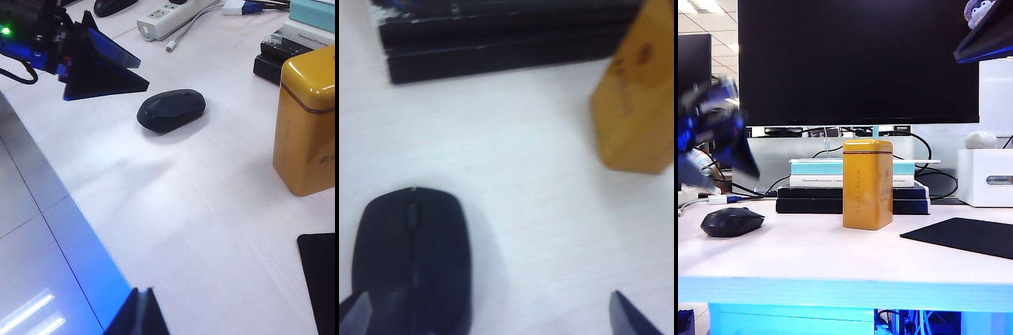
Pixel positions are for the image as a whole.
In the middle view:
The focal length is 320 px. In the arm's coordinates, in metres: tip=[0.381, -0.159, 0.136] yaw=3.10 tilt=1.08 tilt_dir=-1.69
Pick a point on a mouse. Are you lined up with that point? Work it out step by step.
Mouse: at (413, 255)
Spot straight below the gripper: (474, 328)
Error right in the picture ≈ -0.035 m
Error up in the picture ≈ 0.031 m
Picture right, in the arm's axes = (cos(yaw), sin(yaw)) = (cos(3.10), sin(3.10)) = (-0.999, 0.042)
Picture up, in the arm's axes = (-sin(yaw), cos(yaw)) = (-0.042, -0.999)
Move = error right × picture right + error up × picture up = -0.035 × (-0.999, 0.042) + 0.031 × (-0.042, -0.999) = (0.034, -0.032) m
New position = tip + move = (0.381, -0.159) + (0.034, -0.032) = (0.415, -0.191) m
Length of the move = √(0.034² + (-0.032)²) = 0.047 m
Lined up (within 0.02 m)? 0.047 ≥ 0.02, so no
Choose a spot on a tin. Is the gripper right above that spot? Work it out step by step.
Tin: at (659, 104)
Spot straight below the gripper: (474, 328)
Error right in the picture ≈ 0.098 m
Error up in the picture ≈ 0.121 m
Picture right, in the arm's axes = (cos(yaw), sin(yaw)) = (cos(3.10), sin(3.10)) = (-0.999, 0.042)
Picture up, in the arm's axes = (-sin(yaw), cos(yaw)) = (-0.042, -0.999)
Move = error right × picture right + error up × picture up = 0.098 × (-0.999, 0.042) + 0.121 × (-0.042, -0.999) = (-0.103, -0.117) m
New position = tip + move = (0.381, -0.159) + (-0.103, -0.117) = (0.278, -0.276) m
Length of the move = √((-0.103)² + (-0.117)²) = 0.156 m
Lined up (within 0.02 m)? 0.156 ≥ 0.02, so no
